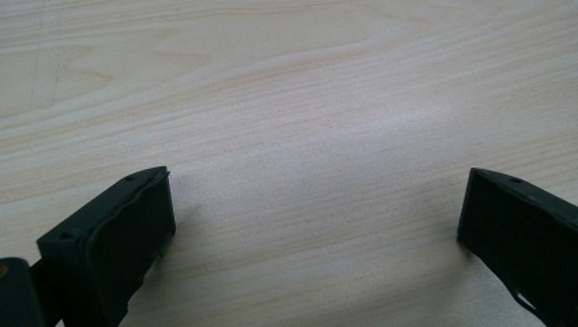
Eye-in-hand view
(1) Next: the spot at pixel (263, 191) or the spot at pixel (340, 71), which is closer to the camera?
Solution: The spot at pixel (263, 191) and the spot at pixel (340, 71) differ in depth, and the closer of them is the spot at pixel (263, 191).
(2) The spot at pixel (340, 71) to the spot at pixel (111, 229), how far (cm)?
Solution: The distance of the spot at pixel (340, 71) from the spot at pixel (111, 229) is about 10.5 cm.
(3) Report the depth value at the spot at pixel (334, 279). [cm]
Solution: The range from the camera to the spot at pixel (334, 279) is 9.8 cm.
